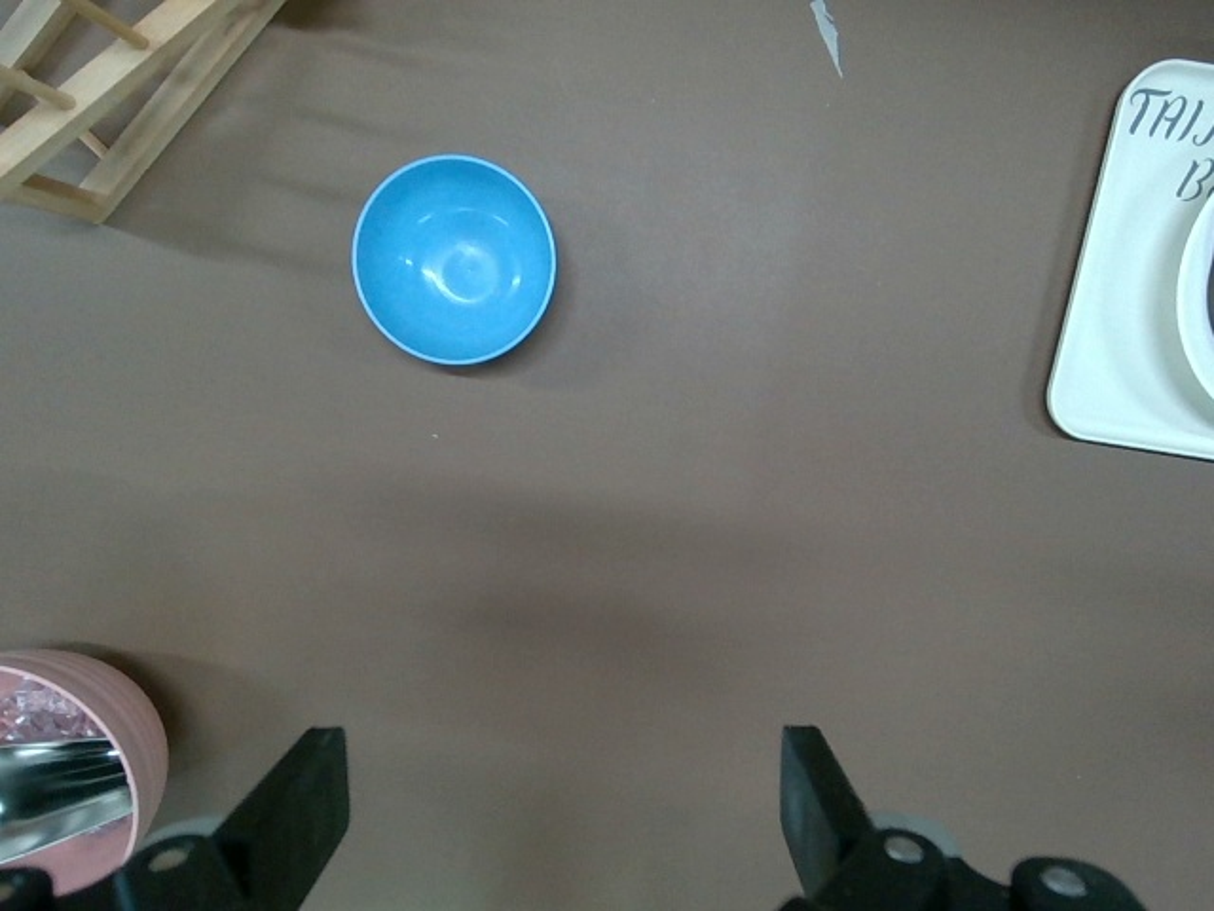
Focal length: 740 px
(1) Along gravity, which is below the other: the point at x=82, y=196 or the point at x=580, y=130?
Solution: the point at x=580, y=130
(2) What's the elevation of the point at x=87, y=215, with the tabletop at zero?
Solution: 0.8 inches
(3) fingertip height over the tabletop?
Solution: 15.4 inches
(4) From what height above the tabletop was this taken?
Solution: 21.4 inches
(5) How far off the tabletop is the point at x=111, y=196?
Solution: 0.6 inches
